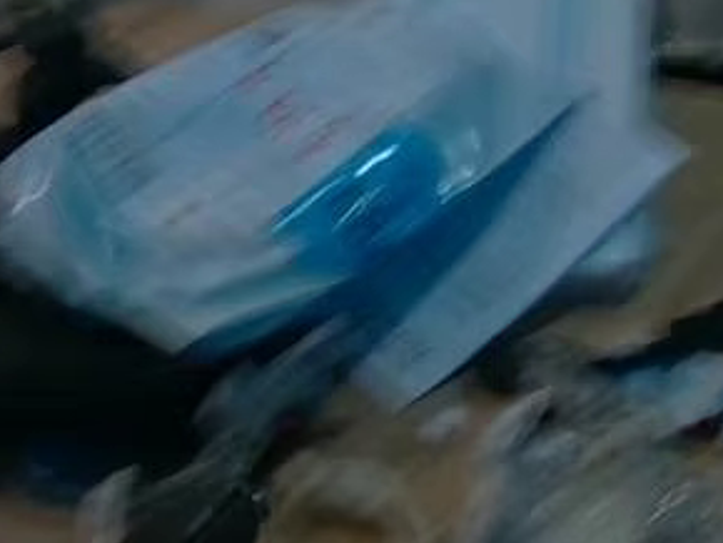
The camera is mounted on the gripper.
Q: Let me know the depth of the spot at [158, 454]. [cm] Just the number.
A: 32.0
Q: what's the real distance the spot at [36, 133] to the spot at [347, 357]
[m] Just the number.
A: 0.169
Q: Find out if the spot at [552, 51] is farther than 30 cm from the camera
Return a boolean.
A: True
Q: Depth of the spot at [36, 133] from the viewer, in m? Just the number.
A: 0.420
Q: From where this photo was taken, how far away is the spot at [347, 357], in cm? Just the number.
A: 33.9
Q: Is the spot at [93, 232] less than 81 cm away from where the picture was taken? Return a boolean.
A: True
